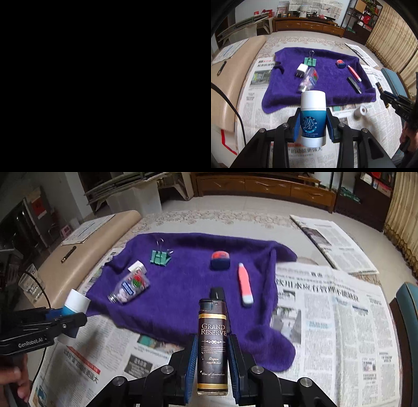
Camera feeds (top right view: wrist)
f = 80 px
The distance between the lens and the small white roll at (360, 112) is 18 centimetres.
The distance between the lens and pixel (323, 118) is 9 centimetres.
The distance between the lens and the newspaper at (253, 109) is 16 centimetres.
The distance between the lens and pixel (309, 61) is 26 centimetres.
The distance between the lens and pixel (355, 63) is 32 centimetres.
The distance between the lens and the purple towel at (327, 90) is 23 centimetres.
